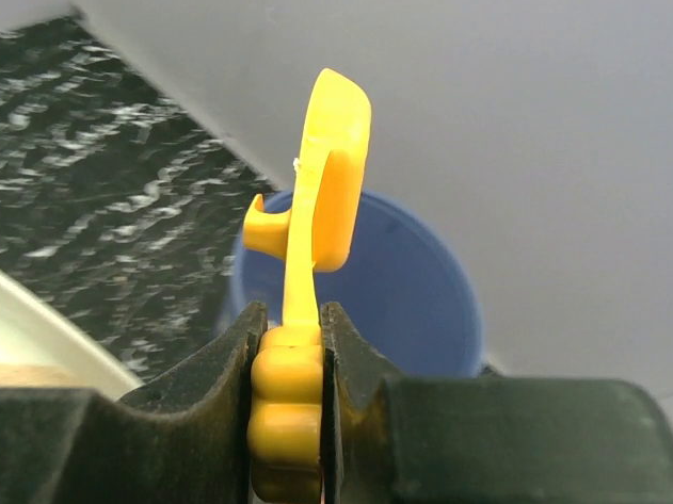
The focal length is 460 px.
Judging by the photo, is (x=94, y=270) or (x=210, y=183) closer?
(x=94, y=270)

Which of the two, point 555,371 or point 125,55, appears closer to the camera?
point 555,371

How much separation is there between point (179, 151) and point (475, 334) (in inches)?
22.53

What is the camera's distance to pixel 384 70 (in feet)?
2.044

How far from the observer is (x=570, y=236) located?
2.033 ft

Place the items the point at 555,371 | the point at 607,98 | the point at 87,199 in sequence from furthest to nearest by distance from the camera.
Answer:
the point at 555,371
the point at 87,199
the point at 607,98

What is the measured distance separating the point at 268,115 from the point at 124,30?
33.5 centimetres

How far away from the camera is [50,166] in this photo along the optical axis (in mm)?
655

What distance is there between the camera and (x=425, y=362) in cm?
46.8

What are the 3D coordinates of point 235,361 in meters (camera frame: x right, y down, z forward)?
(-0.021, 0.022, 0.092)

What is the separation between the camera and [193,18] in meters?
0.733

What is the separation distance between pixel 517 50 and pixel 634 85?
126mm

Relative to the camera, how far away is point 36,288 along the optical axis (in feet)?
1.826

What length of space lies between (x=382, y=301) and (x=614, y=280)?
1.072 ft

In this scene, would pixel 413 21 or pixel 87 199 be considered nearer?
pixel 413 21

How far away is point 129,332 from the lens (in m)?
0.574

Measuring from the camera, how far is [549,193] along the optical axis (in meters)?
0.604

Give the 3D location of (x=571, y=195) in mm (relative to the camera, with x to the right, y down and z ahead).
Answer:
(294, -71, 590)

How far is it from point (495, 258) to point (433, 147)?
19.1 centimetres

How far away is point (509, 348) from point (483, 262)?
0.174 meters

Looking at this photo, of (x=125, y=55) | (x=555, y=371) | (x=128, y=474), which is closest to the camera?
(x=128, y=474)

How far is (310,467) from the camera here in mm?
95

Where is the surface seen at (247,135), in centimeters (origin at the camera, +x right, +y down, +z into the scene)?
(-15.6, -20.4, 80.7)
